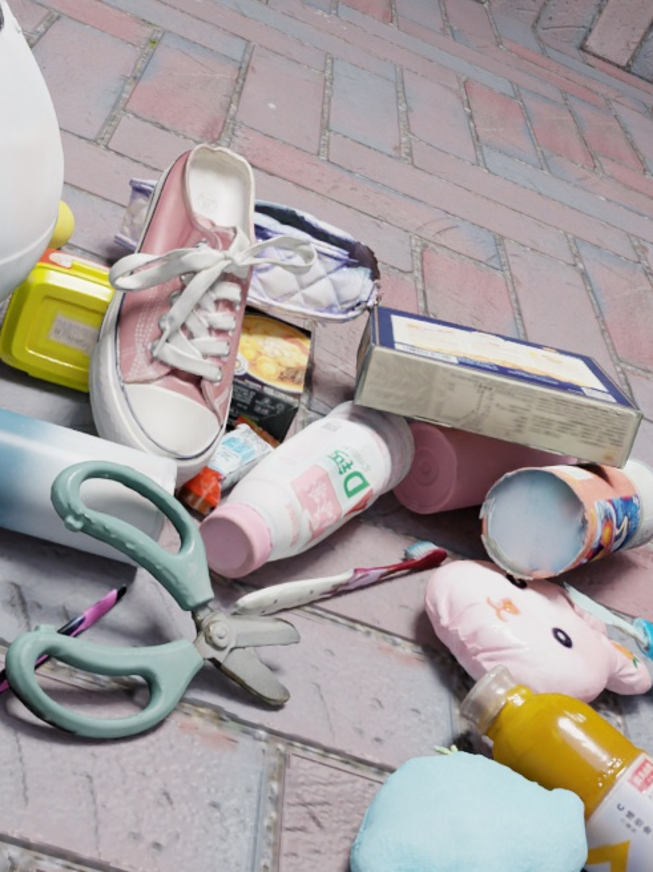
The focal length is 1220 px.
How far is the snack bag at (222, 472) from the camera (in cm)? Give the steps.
Opposite edges: (261, 428), (184, 506)
Real size parallel to the image plane: about 7.0 cm
Size in pixels = sqrt((261 - 184)^2 + (506 - 428)^2) = 110 px
Depth = focal length * real size / size in pixels = 1220 * 7.0 / 110 = 77.6 cm
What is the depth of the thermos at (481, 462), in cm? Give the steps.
Opposite edges: (408, 424), (574, 463)
Real size parallel to the image plane: about 12.8 cm
Size in pixels = sqrt((574 - 408)^2 + (463 - 424)^2) = 171 px
Depth = focal length * real size / size in pixels = 1220 * 12.8 / 171 = 91.3 cm
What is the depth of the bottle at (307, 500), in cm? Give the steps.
Opposite edges: (208, 564), (405, 419)
Real size parallel to the image plane: about 15.3 cm
Size in pixels = sqrt((405 - 208)^2 + (564 - 419)^2) = 245 px
Depth = focal length * real size / size in pixels = 1220 * 15.3 / 245 = 76.2 cm
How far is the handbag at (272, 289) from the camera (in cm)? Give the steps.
Opposite edges: (128, 202), (378, 298)
Real size parallel to the image plane: about 20.4 cm
Size in pixels = sqrt((378 - 128)^2 + (298 - 202)^2) = 268 px
Depth = focal length * real size / size in pixels = 1220 * 20.4 / 268 = 92.9 cm
